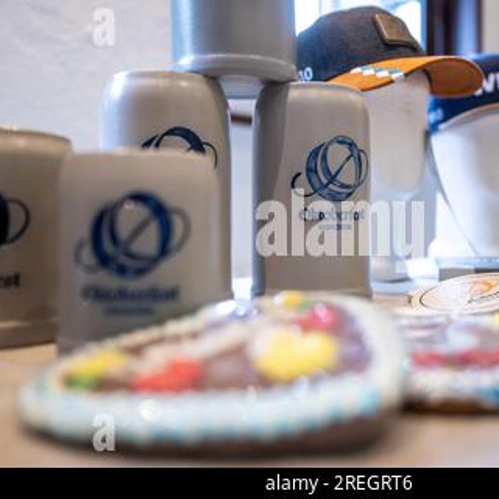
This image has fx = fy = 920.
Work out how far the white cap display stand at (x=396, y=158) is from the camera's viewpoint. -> 100.4 cm
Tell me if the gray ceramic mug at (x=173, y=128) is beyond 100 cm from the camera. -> No
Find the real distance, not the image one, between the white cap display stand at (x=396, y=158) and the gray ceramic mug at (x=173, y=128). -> 33.6 cm
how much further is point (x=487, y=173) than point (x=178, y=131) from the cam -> 44.9 cm
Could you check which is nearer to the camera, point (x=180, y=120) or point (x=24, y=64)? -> Point (x=180, y=120)
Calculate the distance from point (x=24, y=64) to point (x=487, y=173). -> 57.4 cm
